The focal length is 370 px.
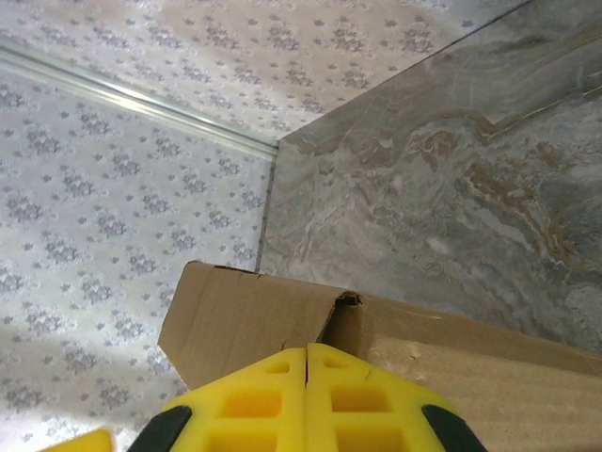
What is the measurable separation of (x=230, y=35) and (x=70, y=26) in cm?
23.7

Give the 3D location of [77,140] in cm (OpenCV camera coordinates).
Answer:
(-39.1, -14.9, 63.4)

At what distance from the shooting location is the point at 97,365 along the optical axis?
62.2 centimetres

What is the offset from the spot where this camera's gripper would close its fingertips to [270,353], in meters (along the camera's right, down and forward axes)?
(-0.010, 0.001, 0.013)

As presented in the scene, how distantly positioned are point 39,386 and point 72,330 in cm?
9.2

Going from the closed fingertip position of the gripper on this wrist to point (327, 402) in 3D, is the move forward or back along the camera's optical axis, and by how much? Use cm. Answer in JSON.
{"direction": "back", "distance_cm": 2.8}

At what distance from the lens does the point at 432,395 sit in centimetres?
6.6

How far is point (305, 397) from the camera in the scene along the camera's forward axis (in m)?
0.067

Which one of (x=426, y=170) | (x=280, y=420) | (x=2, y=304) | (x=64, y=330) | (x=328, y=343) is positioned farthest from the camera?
(x=64, y=330)

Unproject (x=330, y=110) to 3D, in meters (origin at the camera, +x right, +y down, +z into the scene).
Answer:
(0.051, -0.207, 0.657)

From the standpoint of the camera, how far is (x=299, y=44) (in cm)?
49.5

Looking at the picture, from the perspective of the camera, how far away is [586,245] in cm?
29.1

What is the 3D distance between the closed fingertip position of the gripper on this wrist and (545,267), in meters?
0.302

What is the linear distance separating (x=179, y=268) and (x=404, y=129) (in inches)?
19.12

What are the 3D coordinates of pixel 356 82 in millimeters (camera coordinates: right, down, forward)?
(84, -221, 562)

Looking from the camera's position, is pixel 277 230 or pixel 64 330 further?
pixel 277 230

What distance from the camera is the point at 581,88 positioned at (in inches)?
12.49

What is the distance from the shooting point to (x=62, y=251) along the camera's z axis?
609 mm

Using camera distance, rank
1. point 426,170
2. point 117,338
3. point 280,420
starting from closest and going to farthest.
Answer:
1. point 280,420
2. point 426,170
3. point 117,338

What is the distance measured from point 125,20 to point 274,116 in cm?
29.2

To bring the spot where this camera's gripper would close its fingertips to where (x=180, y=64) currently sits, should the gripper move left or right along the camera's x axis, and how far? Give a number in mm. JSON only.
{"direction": "left", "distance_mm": 194}

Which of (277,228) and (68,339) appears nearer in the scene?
(68,339)

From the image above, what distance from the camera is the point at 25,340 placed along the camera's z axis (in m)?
0.571

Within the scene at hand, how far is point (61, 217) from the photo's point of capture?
24.13 inches

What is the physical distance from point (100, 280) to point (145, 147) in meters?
0.257

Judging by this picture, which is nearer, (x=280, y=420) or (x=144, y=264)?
(x=280, y=420)

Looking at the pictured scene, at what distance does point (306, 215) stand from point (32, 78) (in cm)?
51.1
